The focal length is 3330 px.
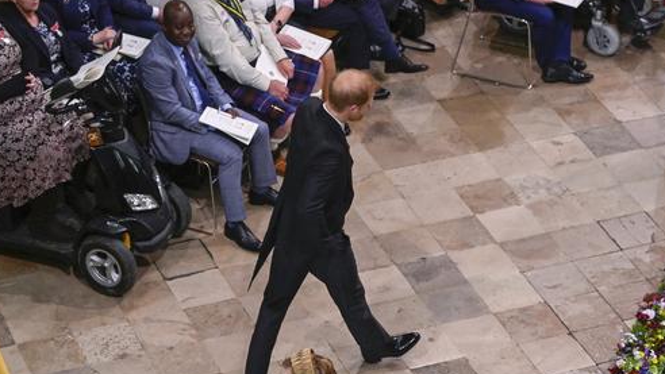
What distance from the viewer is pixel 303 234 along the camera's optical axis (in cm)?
1576

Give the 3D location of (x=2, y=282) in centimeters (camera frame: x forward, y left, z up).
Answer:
(1837, 182, -53)

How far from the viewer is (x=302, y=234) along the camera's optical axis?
15.8 metres

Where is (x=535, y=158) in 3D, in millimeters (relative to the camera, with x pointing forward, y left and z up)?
(21016, -1283, 179)

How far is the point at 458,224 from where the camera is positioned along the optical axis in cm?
1972

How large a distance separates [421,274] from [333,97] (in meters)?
3.57

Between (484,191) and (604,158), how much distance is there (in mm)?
1113

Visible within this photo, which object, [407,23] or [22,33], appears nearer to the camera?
[22,33]

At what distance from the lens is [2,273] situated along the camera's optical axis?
1853 centimetres

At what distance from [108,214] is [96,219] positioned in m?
0.26

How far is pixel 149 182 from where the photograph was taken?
1820cm

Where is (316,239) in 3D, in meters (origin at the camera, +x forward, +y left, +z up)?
(15.77, 0.07, -0.25)

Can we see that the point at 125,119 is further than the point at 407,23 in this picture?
No

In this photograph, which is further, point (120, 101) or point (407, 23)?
point (407, 23)

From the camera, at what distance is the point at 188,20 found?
18334 mm

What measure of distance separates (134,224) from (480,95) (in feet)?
15.5

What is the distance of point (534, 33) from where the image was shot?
2268cm

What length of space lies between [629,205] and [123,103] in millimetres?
3690

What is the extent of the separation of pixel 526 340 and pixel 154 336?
2.00 meters

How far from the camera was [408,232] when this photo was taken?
1951cm

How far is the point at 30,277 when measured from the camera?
18467 mm
